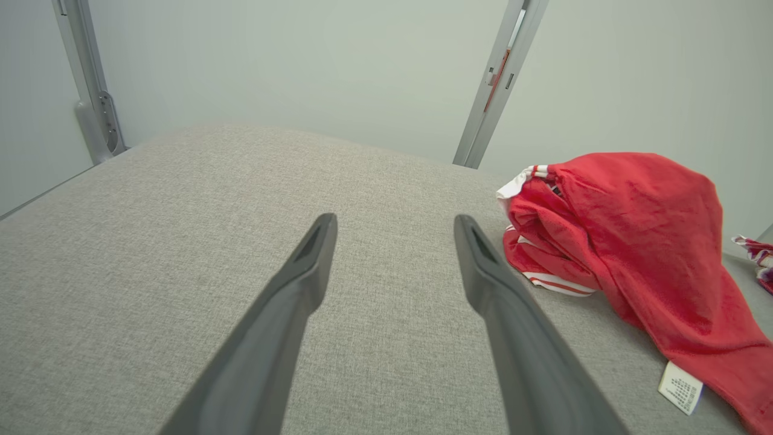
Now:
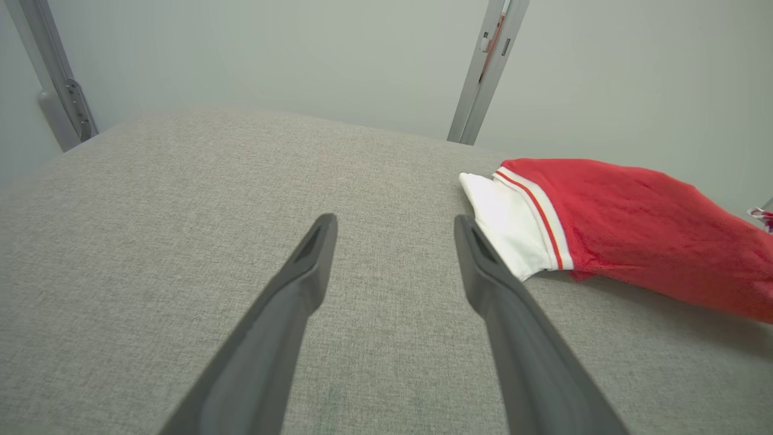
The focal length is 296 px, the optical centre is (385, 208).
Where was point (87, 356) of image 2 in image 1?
[151, 327]
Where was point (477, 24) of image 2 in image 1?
[484, 58]
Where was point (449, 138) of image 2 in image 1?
[455, 161]
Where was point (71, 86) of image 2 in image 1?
[104, 97]
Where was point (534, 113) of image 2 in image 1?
[534, 142]
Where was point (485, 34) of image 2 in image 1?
[491, 68]
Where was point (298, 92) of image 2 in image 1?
[315, 114]
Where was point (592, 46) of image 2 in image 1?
[589, 83]
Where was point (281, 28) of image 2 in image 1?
[304, 55]
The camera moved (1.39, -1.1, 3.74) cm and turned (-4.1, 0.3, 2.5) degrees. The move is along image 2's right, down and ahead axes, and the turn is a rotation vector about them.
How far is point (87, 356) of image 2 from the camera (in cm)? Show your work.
Match in image 1: (151, 327)
Lens distortion: too large to triangulate
Depth ~ 15.0 cm
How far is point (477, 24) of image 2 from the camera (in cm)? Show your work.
Match in image 1: (484, 58)
Lens distortion: small
Corrected for the turn = (484, 58) rotated by (4.1, -0.3, -2.5) degrees = (479, 26)
Disparity in x = 479 - 477 = 2 px, too small to triangulate
Depth ~ 61.5 cm
